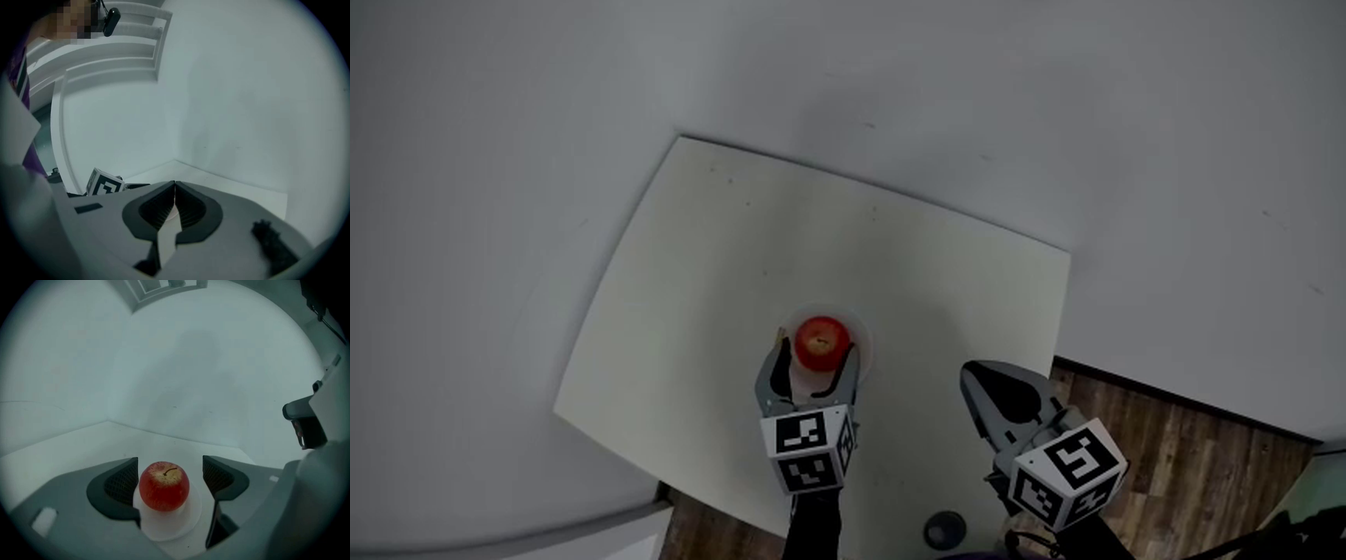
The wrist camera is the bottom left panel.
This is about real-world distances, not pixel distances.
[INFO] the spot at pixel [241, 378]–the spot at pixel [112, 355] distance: 745 mm.
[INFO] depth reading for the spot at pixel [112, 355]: 364 mm.
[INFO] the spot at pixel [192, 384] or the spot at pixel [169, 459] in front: The spot at pixel [169, 459].
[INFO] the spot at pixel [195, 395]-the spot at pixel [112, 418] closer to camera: The spot at pixel [195, 395].
